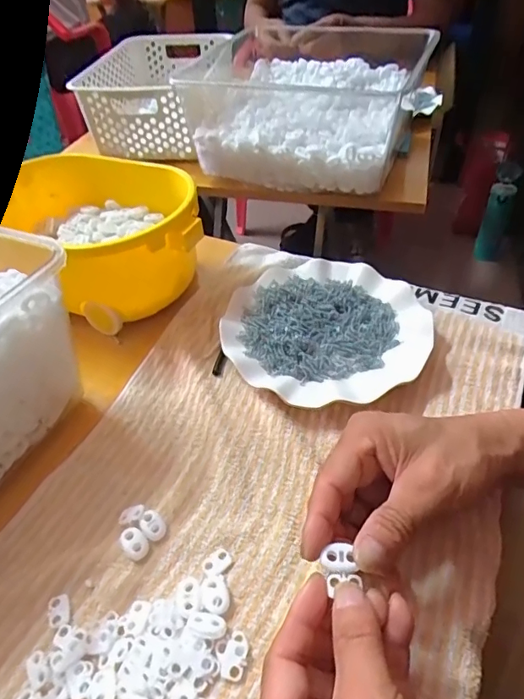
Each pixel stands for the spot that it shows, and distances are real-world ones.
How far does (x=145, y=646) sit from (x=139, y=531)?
70 millimetres

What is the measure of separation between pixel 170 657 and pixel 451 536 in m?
0.18

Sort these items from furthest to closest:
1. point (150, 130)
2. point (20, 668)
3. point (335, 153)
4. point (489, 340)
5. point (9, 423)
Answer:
point (150, 130), point (335, 153), point (489, 340), point (9, 423), point (20, 668)

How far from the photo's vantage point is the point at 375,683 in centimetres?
20.1

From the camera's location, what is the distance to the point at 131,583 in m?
0.31

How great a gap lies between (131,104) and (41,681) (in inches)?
27.20

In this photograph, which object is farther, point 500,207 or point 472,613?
point 500,207

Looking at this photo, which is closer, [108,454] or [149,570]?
[149,570]

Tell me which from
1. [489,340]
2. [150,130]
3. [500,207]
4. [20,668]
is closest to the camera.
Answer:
[20,668]

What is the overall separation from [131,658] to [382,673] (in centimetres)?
14.5

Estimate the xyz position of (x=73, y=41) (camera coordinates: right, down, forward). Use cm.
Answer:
(-59.6, -97.7, 155.6)

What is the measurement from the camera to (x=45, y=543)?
329 mm

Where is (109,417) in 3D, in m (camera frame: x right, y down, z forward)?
(-0.124, 0.055, 0.400)

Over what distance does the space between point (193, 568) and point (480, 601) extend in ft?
0.57

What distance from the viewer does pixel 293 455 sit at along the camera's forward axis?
36.3cm

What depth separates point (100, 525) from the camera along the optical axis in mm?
338

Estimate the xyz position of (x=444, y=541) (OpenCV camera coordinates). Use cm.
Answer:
(11.7, 12.2, 31.3)

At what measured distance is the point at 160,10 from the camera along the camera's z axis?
2.01 m

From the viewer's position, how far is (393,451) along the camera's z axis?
0.28 m

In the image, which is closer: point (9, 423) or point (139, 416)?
point (9, 423)

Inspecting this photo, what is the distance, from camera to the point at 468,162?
147.5 cm

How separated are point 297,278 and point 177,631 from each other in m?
0.33

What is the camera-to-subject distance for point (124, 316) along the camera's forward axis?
46.6 cm
